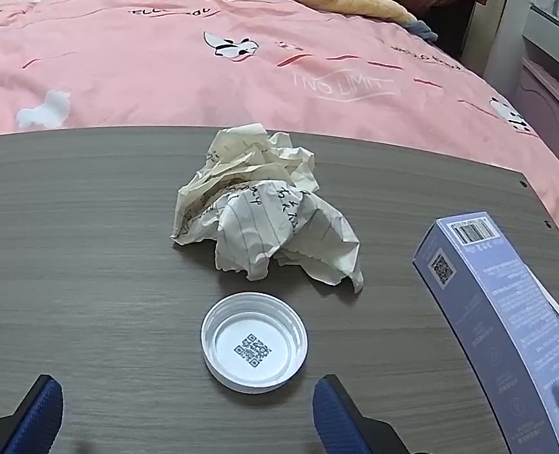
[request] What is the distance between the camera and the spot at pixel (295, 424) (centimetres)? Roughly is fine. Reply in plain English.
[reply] Along the camera's viewing axis, the spot at pixel (295, 424) is 13 cm out.
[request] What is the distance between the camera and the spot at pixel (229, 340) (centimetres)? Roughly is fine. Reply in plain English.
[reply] Along the camera's viewing axis, the spot at pixel (229, 340) is 15 cm out.
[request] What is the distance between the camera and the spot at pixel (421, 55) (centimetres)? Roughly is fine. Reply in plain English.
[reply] Along the camera's viewing axis, the spot at pixel (421, 55) is 82 cm out.
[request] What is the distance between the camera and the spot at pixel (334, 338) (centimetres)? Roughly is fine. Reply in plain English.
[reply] Along the camera's viewing axis, the spot at pixel (334, 338) is 16 cm out.
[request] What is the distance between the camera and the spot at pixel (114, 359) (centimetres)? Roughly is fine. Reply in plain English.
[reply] Along the camera's viewing axis, the spot at pixel (114, 359) is 14 cm out.
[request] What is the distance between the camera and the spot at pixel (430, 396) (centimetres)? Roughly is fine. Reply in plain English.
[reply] Along the camera's viewing axis, the spot at pixel (430, 396) is 15 cm out.
